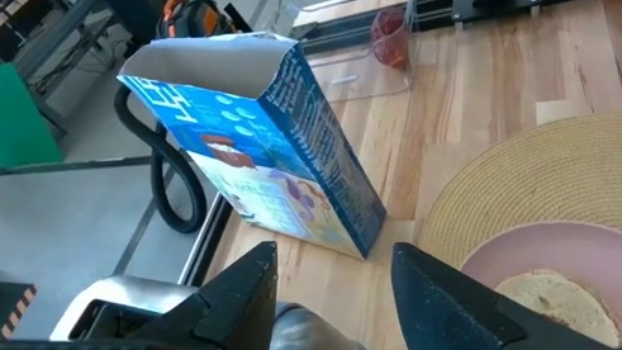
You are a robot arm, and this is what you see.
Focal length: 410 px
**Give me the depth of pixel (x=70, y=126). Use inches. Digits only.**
136

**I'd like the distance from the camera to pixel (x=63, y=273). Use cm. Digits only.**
222

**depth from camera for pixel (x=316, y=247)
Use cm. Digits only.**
53

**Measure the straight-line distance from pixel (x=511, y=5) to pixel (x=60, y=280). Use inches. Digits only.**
96

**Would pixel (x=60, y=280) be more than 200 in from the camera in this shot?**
Nope

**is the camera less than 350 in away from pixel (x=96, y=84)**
Yep

